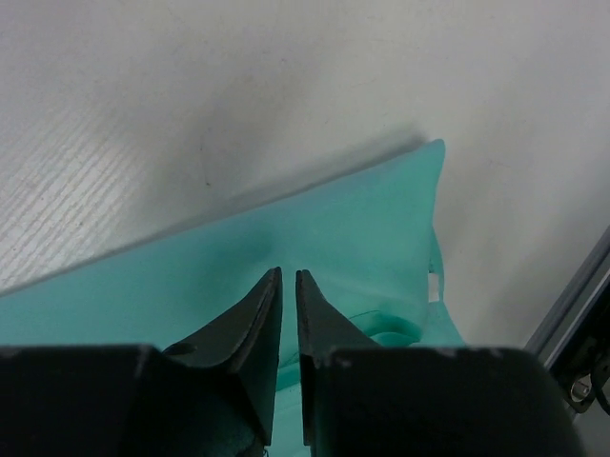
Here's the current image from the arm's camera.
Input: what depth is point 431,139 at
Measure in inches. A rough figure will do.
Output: About 9 inches
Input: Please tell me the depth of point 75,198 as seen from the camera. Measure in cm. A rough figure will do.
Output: About 17 centimeters
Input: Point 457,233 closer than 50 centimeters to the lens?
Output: Yep
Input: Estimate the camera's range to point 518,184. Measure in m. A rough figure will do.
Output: About 0.28 meters
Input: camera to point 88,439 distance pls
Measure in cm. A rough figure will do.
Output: About 3 centimeters
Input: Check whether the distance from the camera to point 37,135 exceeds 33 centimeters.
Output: Nope
